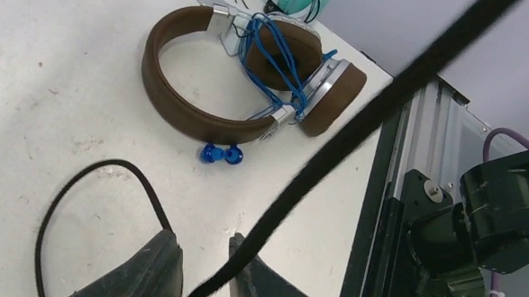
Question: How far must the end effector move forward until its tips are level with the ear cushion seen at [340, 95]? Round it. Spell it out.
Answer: Twenty-four centimetres.

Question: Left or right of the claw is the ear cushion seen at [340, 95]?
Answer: Right.

